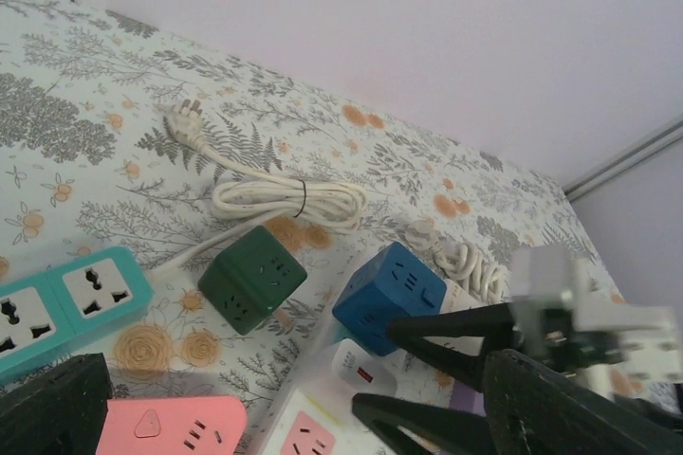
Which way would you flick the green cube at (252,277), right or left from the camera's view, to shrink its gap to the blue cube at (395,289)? right
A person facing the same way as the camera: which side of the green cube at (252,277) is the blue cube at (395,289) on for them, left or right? right
